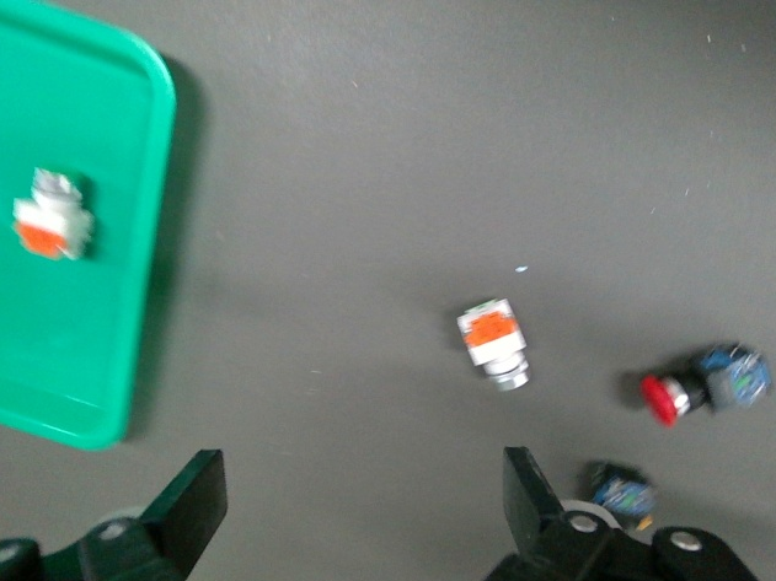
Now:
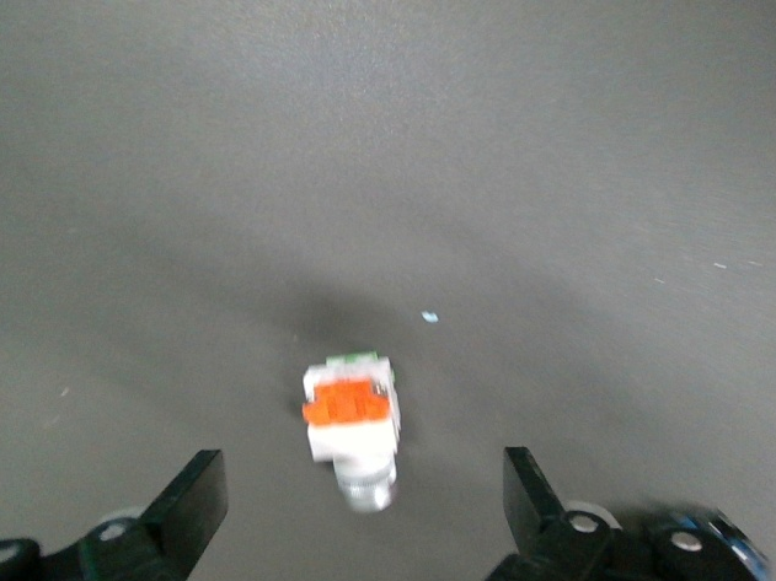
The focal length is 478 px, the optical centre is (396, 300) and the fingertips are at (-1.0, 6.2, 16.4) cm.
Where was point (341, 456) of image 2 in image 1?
[491, 358]
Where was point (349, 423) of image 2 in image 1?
[492, 338]
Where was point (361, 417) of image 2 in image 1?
[499, 334]
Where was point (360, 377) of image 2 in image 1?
[493, 311]
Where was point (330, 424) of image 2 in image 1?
[481, 342]
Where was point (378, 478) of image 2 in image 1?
[515, 367]
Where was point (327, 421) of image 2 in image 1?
[480, 341]
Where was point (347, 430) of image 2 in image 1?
[492, 343]
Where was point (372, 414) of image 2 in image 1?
[504, 331]
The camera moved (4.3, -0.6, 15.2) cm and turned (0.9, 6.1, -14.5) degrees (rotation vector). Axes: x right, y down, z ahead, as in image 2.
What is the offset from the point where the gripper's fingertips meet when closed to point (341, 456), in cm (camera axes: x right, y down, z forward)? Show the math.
Same point in image 1: (491, 358)
Lens distortion: small
Corrected for the turn = (491, 358) rotated by (-0.9, -6.1, 14.5) degrees = (422, 380)
Disparity in x = 422 - 341 = 81 px
Pixels from centre = 422 - 396 = 26 px
Depth = (focal length * move right - pixels from centre * move ahead) / disparity = (478 * 4.3 - 26 * 15.2) / 81 = (2055.4 - 395.2) / 81 = 1660.2 / 81 = 20.5 cm
Right of the camera = (x - centre x) * depth / focal length = (341 - 396) * 20.5 / 478 = -2.4 cm
Down from the camera = (y - centre y) * depth / focal length = (456 - 300) * 20.5 / 478 = 6.7 cm
From the fingertips = (right, down, depth) - fingertips = (-2.4, 6.7, 20.5) - (-1.0, 6.2, 16.4) = (-1.4, 0.5, 4.1) cm
Between the fingers? no
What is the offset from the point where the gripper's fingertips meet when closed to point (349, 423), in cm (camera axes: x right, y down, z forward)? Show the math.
Same point in image 1: (492, 338)
Lens distortion: small
Corrected for the turn = (492, 338) rotated by (-0.9, -6.1, 14.5) degrees = (427, 361)
Disparity in x = 427 - 349 = 78 px
Pixels from centre = 427 - 396 = 31 px
Depth = (focal length * move right - pixels from centre * move ahead) / disparity = (478 * 4.3 - 31 * 15.2) / 78 = (2055.4 - 471.2) / 78 = 1584.2 / 78 = 20.3 cm
Right of the camera = (x - centre x) * depth / focal length = (349 - 396) * 20.3 / 478 = -2.0 cm
Down from the camera = (y - centre y) * depth / focal length = (423 - 300) * 20.3 / 478 = 5.2 cm
From the fingertips = (right, down, depth) - fingertips = (-2.0, 5.2, 20.3) - (-1.0, 6.2, 16.4) = (-1.0, -1.0, 3.9) cm
Between the fingers? no
